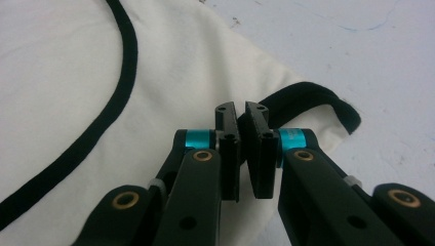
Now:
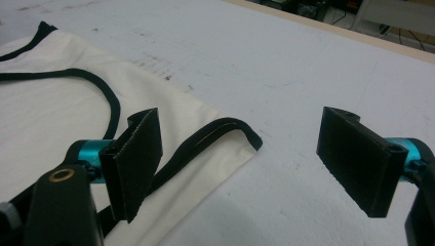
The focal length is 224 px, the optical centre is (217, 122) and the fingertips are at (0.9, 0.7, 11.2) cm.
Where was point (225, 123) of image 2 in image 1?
[308, 93]
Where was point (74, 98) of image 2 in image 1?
[62, 24]
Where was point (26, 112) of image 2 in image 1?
out of view
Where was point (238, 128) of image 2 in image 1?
[327, 103]
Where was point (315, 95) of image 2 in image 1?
[413, 49]
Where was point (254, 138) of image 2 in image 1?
[351, 119]
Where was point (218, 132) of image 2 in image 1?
[299, 106]
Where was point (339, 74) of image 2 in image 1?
out of view
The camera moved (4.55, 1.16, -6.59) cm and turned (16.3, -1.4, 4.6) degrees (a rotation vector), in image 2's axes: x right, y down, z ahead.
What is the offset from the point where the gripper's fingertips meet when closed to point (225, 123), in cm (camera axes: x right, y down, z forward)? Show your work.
Match in image 1: (308, 93)
Lens distortion: small
Without the rotation = (308, 93) rotated by (-16.3, 1.4, -4.6) degrees = (314, 150)
Parallax in x = 314 − 225 = 89 px
Pixels from centre = 314 − 217 = 97 px
Depth = (focal length × move right − pixels from centre × move ahead) / parallax = (224 × 4.55 − 97 × (-6.59)) / 89 = (1019.2 − (-639.23)) / 89 = 1658.43 / 89 = 18.6 cm
Right of the camera = (x − centre x) × depth / focal length = (225 − 217) × 18.6 / 224 = 0.7 cm
Down from the camera = (y − centre y) × depth / focal length = (123 − 122) × 18.6 / 224 = 0.1 cm
From the fingertips = (right, down, depth) − fingertips = (0.7, 0.1, 18.6) − (0.9, 0.7, 11.2) = (-0.2, -0.6, 7.4) cm
Between the fingers? no
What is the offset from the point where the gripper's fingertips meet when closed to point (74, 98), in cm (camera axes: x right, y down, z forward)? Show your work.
Match in image 1: (62, 24)
Lens distortion: small
Without the rotation = (62, 24) rotated by (-16.3, 1.4, -4.6) degrees = (76, 105)
Parallax in y = 105 − 98 = 7 px, too small to triangulate
Depth by eye ≈ 22.5 cm
Right of the camera = (x − centre x) × depth / focal length = (74 − 217) × 22.5 / 224 = -14.4 cm
Down from the camera = (y − centre y) × depth / focal length = (98 − 122) × 22.5 / 224 = -2.4 cm
From the fingertips = (right, down, depth) − fingertips = (-14.4, -2.4, 22.5) − (0.9, 0.7, 11.2) = (-15.3, -3.1, 11.3) cm
Between the fingers? no
